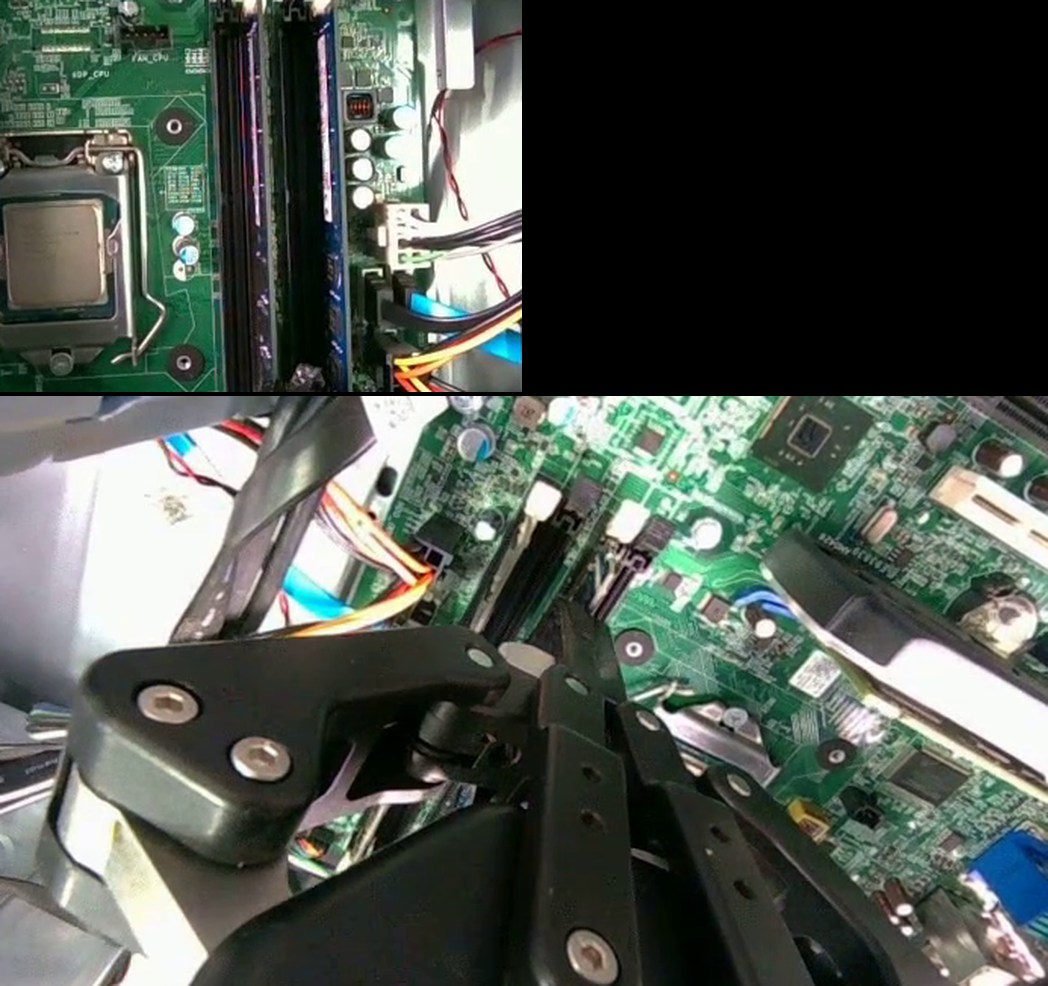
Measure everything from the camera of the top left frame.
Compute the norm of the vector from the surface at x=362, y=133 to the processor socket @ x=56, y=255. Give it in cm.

About 10 centimeters.

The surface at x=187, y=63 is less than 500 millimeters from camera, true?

yes

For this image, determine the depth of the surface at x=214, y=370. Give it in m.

0.19 meters from the camera.

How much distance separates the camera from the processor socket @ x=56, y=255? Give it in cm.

Close to 18 centimeters.

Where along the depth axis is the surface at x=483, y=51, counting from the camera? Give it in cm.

Estimated at 21 centimeters.

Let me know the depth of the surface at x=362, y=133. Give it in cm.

18 centimeters or so.

